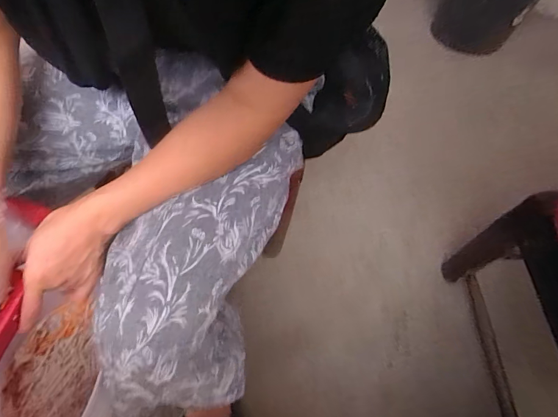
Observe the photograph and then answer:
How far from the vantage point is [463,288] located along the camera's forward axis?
2.458ft

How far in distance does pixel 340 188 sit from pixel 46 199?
2.041 ft

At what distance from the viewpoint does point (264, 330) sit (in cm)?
75.6

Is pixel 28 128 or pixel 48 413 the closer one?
pixel 28 128

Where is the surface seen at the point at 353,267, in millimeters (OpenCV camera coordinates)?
(145, 117, 807)

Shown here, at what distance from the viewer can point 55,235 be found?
33.2 cm

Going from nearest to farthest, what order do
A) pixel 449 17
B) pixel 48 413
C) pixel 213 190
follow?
1. pixel 213 190
2. pixel 48 413
3. pixel 449 17

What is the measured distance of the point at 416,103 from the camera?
46.45 inches

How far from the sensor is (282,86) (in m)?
0.306

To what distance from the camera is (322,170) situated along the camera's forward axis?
2.900ft

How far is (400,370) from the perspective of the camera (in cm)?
71.4

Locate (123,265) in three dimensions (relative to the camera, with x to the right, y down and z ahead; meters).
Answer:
(-0.139, 0.050, 0.316)

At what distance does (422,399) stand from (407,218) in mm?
337

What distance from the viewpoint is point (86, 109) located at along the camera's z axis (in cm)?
42.0

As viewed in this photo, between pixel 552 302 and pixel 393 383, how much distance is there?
1.006ft

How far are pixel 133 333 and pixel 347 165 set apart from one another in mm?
699

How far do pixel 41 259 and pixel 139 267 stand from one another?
106mm

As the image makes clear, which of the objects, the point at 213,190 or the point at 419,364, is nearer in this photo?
the point at 213,190

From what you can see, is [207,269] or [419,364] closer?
[207,269]

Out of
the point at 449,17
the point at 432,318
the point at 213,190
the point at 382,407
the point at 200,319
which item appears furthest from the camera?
the point at 449,17

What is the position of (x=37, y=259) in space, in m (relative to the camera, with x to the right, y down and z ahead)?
(-0.229, 0.048, 0.326)

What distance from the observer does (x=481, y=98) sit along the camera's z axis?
1307 mm

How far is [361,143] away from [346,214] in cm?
18.6
